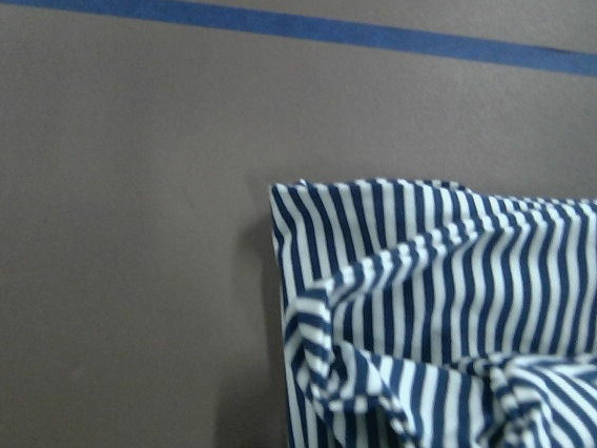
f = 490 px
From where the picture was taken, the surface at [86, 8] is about 19.2 centimetres away.
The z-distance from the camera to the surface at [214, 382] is 16.3 centimetres.
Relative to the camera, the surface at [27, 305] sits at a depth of 16.6 centimetres.
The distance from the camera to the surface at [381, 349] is 15.8 centimetres.
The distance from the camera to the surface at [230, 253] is 17.3 centimetres.
